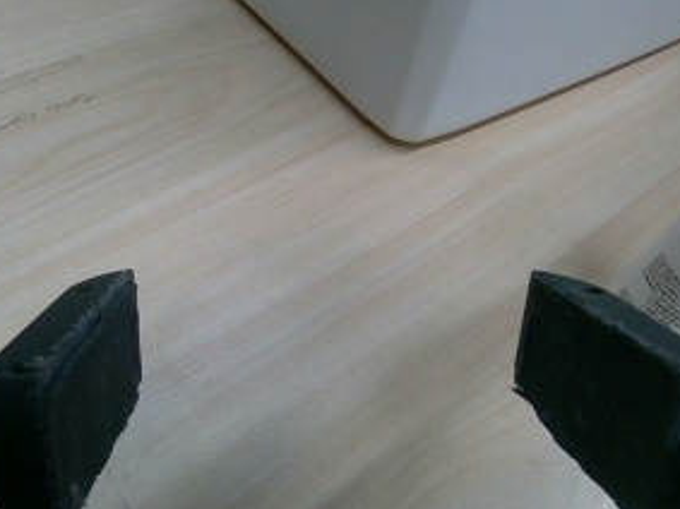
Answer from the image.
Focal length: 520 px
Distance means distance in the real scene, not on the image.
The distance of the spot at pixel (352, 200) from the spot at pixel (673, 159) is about 13.5 cm.
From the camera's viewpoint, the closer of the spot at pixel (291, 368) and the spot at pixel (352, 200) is the spot at pixel (291, 368).
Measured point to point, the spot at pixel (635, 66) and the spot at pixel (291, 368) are 22.7 cm apart.
